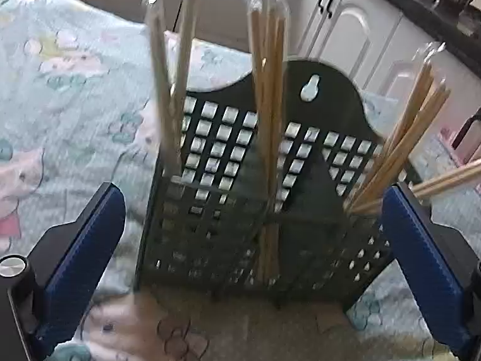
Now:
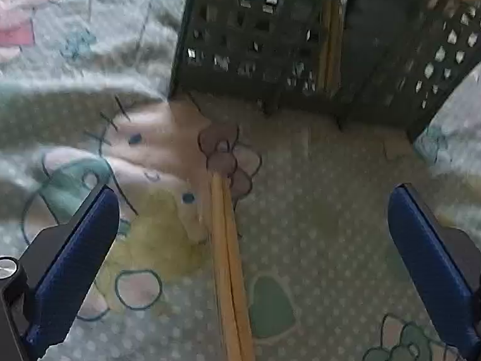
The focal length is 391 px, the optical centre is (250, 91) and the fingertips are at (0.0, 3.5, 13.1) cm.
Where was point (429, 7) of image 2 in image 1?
[348, 225]
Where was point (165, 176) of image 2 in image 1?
[132, 358]
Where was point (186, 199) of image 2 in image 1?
out of view
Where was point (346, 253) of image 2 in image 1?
out of view
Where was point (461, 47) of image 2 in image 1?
[378, 248]
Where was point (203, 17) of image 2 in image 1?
[161, 228]
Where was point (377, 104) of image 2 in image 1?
[309, 289]
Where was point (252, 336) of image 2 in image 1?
out of view
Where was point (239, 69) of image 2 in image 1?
[190, 271]
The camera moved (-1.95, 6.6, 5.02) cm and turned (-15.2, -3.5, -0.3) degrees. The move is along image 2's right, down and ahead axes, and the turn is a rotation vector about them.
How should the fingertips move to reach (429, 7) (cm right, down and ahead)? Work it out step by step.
In image 1: (348, 225)
Lens distortion: too large to triangulate
Depth by eye: about 18.5 cm
Right of the camera: about 9.3 cm
Down from the camera: about -4.4 cm
Offset = (right, down, depth) - fingertips = (9.3, -4.4, 18.5) - (0.0, 3.5, 13.1) = (9.3, -7.9, 5.4) cm
If I closed now, would that point be between the fingertips? no
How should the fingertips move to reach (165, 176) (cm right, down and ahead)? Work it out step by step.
In image 1: (132, 358)
Lens distortion: too large to triangulate
Depth by eye: about 17.7 cm
Right of the camera: about -4.0 cm
Down from the camera: about 4.0 cm
Offset = (right, down, depth) - fingertips = (-4.0, 4.0, 17.7) - (0.0, 3.5, 13.1) = (-4.0, 0.5, 4.6) cm
If I closed now, would that point be between the fingertips? no
